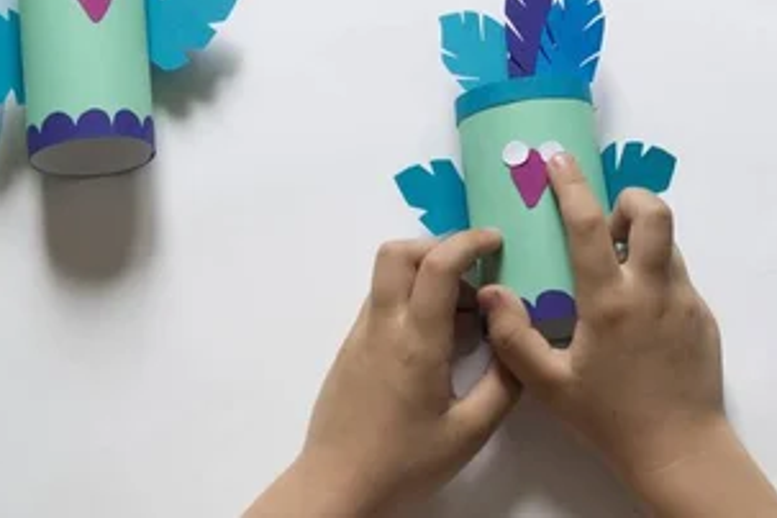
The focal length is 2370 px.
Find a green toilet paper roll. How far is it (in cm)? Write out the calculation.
Location: (524, 183)
Endpoints: (521, 80), (550, 339)
Size in pixels = √((550 − 521)² + (339 − 80)²) = 261 px
Physical size ≈ 9.5 cm
Distance from the camera = focal length × physical size / size in pixels = 2370 × 9.5 / 261 = 86.3 cm
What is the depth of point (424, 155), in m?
0.922
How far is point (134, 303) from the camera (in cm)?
91.2
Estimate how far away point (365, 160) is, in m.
0.924
